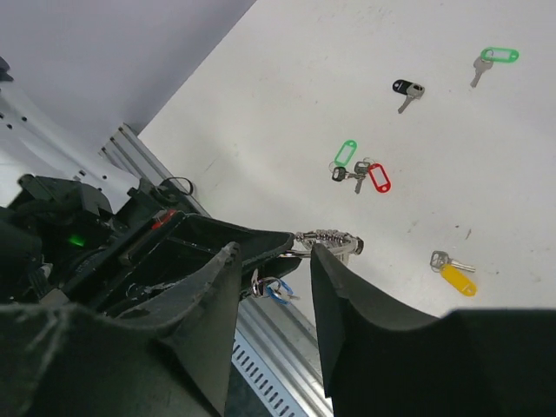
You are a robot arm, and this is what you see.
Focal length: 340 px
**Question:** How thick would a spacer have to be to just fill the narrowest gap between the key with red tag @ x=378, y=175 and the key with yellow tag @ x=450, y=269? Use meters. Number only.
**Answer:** 0.108

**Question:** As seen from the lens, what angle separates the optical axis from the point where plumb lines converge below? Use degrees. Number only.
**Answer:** 28

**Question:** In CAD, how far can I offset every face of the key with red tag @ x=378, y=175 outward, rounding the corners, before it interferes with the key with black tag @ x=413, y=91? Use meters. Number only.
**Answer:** 0.090

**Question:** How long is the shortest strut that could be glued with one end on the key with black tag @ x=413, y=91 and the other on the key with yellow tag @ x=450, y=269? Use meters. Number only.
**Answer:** 0.221

